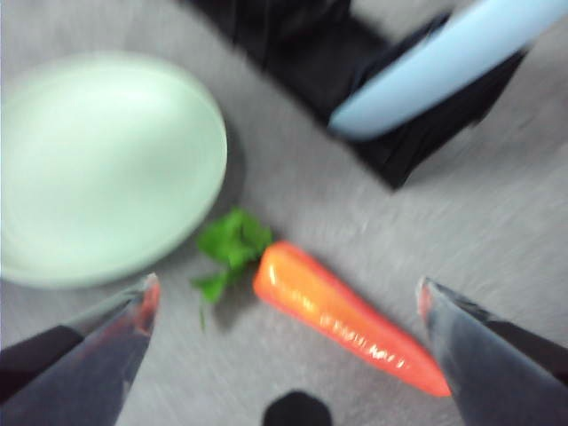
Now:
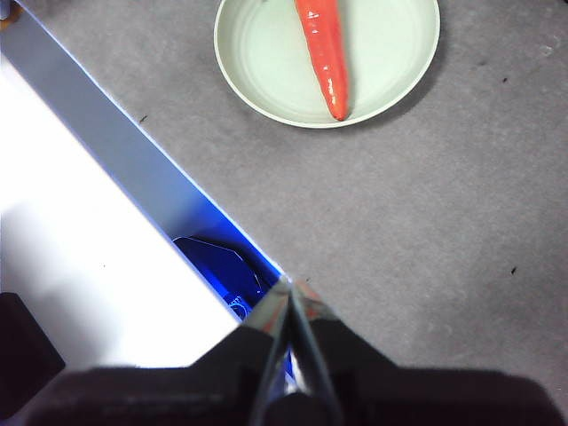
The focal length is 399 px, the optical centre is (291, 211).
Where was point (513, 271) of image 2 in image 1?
out of view
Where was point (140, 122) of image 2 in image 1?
out of view
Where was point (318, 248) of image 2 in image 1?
out of view
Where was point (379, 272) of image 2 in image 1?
out of view
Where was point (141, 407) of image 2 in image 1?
on the gripper
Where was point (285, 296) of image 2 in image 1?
on the gripper
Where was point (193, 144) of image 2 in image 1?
out of view
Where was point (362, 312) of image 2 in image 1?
out of view
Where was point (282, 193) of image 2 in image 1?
out of view
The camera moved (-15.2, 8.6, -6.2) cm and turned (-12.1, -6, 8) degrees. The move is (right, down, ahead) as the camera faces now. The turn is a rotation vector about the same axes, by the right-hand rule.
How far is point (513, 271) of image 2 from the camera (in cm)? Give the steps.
In image 1: out of view, so can't triangulate
Depth by eye ≈ 31.0 cm
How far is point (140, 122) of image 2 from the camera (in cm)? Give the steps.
In image 1: out of view, so can't triangulate
Depth by eye ≈ 37.8 cm
